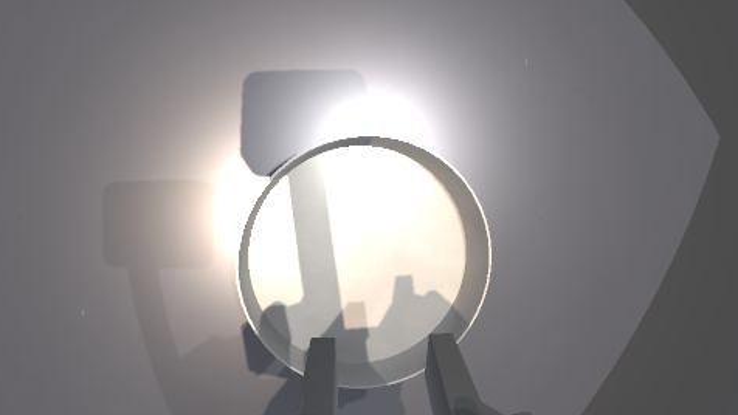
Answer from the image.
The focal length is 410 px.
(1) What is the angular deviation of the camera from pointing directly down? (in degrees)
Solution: 12°.
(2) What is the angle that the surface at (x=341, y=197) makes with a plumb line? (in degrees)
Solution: 90°.
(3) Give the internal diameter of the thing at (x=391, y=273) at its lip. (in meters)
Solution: 0.125 meters.
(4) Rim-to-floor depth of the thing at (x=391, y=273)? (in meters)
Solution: 0.023 meters.
